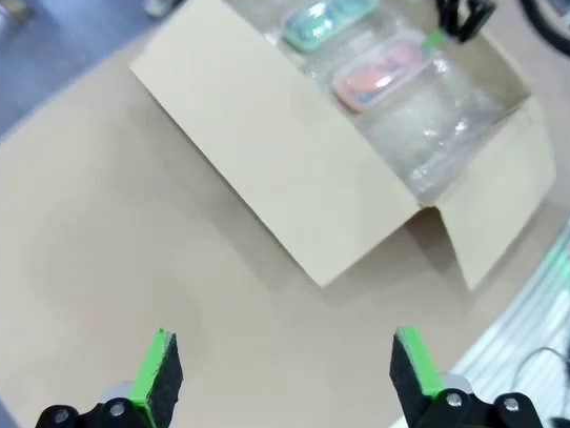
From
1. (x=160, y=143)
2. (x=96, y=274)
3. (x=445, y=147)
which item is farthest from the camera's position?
(x=445, y=147)

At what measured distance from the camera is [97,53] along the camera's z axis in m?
1.396

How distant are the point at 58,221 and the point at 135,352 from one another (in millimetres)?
176

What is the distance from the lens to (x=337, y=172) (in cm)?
36.2

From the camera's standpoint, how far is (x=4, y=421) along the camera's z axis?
3.112 feet

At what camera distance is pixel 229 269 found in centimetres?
40.9

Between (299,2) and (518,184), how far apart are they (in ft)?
1.251

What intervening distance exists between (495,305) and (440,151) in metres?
0.219

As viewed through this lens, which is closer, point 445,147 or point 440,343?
point 440,343

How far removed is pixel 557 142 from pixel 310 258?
499mm

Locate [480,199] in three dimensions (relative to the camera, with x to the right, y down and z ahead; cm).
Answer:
(21.1, -1.8, 37.6)

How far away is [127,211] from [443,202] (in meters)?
0.335

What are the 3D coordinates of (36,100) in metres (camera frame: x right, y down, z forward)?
(-1.035, -0.492, 1.314)

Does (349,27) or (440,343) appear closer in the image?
(440,343)

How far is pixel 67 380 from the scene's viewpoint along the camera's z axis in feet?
1.155

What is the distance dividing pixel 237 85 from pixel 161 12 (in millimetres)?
1391

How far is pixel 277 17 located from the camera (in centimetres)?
47.8

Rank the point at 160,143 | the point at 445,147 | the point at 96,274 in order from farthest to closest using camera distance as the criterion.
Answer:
the point at 445,147
the point at 160,143
the point at 96,274

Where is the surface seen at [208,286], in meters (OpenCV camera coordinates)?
(-0.082, 0.078, 0.401)

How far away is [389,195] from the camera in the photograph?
0.354 m

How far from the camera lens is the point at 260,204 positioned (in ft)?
1.240

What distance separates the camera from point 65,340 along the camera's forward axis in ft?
1.186
